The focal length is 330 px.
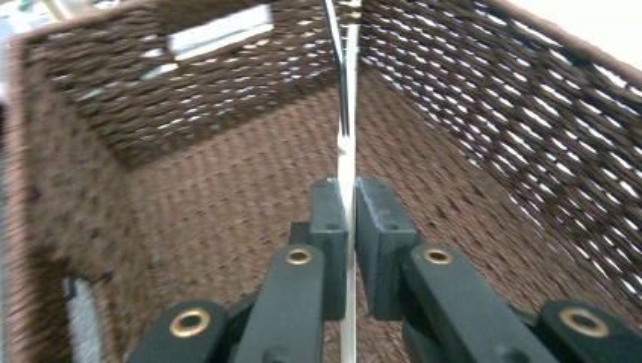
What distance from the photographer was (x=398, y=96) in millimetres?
296

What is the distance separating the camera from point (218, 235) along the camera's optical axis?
23.9 cm

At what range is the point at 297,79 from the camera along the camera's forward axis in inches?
12.31

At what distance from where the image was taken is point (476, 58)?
22.8 centimetres

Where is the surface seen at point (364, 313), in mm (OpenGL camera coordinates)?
(27, -82, -202)

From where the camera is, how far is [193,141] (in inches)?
11.38

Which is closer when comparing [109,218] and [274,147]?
[109,218]

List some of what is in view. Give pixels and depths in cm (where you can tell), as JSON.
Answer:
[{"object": "woven basket floor", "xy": [229, 198], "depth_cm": 25.5}, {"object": "held hanger", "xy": [345, 144]}]

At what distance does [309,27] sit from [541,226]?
0.241m

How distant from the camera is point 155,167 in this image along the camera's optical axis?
277 mm

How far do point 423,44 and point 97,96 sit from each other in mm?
251

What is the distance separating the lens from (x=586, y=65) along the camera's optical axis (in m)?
0.169

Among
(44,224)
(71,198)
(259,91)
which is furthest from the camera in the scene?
(259,91)

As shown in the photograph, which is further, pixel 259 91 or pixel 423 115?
pixel 259 91

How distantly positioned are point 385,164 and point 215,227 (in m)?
0.138

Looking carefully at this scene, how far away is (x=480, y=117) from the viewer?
0.807 feet

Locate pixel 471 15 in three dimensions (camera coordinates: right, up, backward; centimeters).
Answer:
(10.1, 11.0, -21.7)

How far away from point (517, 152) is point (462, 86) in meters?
0.063
